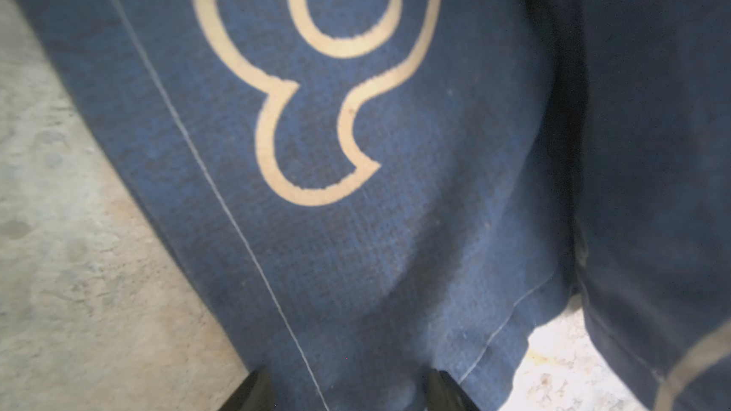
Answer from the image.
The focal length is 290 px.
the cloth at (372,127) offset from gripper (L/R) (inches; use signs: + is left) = -0.2
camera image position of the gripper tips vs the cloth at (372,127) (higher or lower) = lower
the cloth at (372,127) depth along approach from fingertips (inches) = 1.0
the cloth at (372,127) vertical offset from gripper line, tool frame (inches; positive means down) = -2.8
